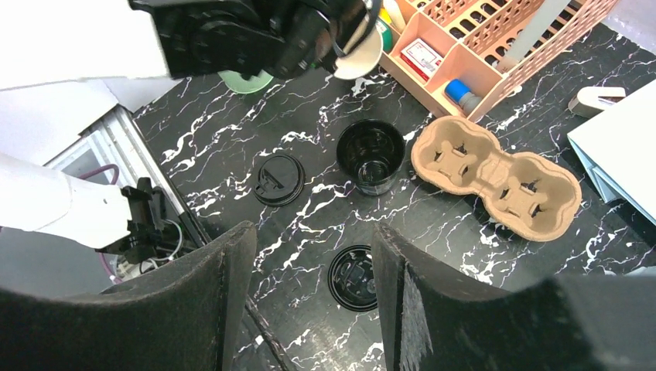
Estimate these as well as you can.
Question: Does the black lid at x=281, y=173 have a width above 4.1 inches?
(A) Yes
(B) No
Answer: B

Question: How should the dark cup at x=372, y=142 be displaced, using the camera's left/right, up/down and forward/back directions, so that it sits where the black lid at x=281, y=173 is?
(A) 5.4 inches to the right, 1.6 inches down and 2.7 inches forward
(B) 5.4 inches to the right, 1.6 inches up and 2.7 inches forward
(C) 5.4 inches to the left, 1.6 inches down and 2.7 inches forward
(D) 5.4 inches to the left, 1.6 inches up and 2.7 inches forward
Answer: C

